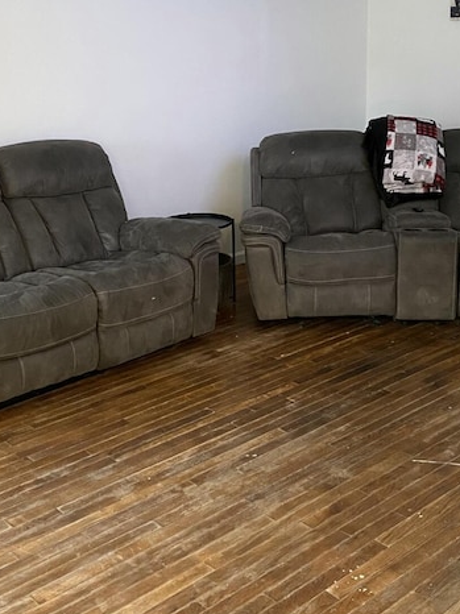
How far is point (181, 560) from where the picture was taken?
250 centimetres

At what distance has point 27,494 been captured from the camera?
9.45 feet

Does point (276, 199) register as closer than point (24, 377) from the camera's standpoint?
No

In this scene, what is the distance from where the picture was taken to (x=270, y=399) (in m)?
3.60

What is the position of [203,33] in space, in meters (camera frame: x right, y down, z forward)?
(-0.17, -1.77, 5.01)

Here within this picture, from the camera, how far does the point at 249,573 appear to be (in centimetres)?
244

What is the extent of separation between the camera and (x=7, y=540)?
2.62 metres

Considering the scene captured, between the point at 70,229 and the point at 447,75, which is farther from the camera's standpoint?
the point at 447,75

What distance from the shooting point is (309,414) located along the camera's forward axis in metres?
3.45

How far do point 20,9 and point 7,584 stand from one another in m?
3.03

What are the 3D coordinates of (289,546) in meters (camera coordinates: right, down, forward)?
(0.18, 0.73, 2.56)

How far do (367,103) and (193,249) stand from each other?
2.73m

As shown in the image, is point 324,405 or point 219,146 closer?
point 324,405

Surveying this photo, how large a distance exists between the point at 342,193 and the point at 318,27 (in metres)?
1.57

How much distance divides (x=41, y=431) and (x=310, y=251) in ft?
5.86

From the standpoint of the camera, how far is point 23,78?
14.0 ft

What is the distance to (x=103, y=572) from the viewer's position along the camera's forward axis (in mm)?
2462

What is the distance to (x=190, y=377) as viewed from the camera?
386 centimetres

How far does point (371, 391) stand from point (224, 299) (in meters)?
1.47

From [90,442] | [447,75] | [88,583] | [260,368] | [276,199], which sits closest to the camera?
[88,583]

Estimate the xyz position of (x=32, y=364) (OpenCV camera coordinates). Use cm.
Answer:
(-86, 24, 350)

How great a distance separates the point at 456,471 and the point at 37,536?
1482mm

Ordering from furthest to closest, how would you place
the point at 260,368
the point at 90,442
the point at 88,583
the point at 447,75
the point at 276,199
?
the point at 447,75 → the point at 276,199 → the point at 260,368 → the point at 90,442 → the point at 88,583
